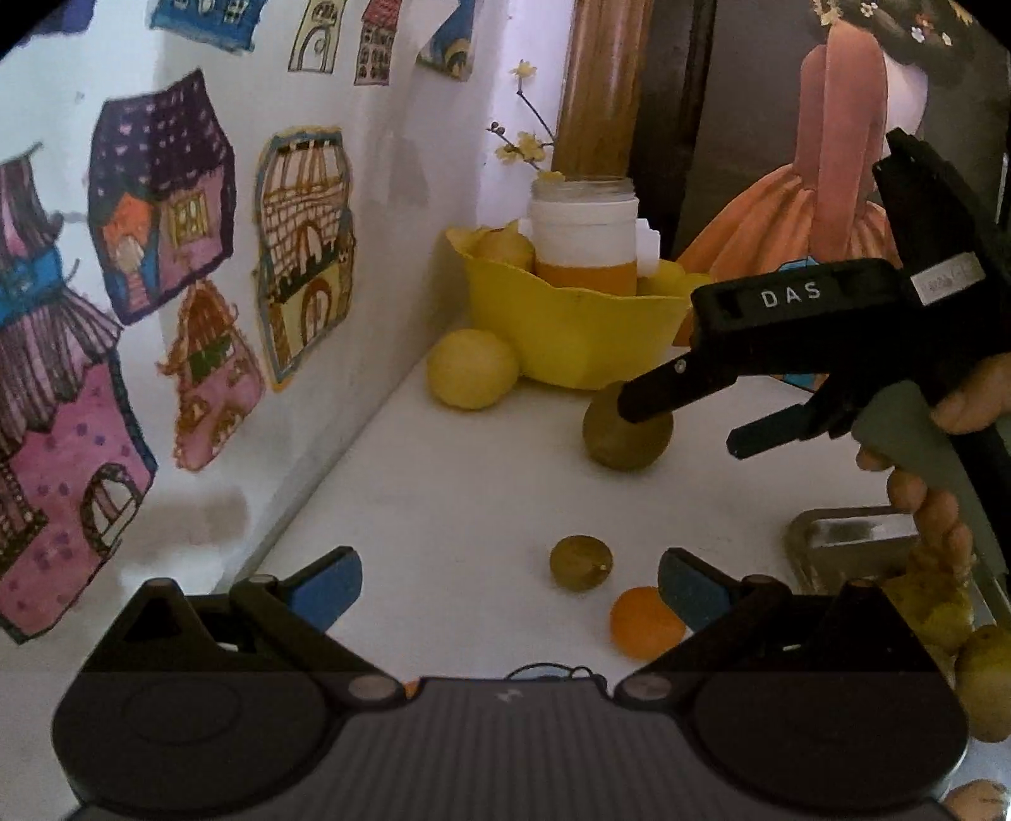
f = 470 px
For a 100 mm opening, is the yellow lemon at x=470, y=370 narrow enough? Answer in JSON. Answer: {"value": true}
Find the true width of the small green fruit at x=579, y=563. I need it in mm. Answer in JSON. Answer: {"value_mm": 29}
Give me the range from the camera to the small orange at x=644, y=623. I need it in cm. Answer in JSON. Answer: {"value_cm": 17.5}
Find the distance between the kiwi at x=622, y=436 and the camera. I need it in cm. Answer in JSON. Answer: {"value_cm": 27.4}
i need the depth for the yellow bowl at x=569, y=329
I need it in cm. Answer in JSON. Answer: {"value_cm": 30.3}
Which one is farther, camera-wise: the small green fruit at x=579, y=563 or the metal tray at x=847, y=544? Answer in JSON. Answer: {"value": "metal tray"}
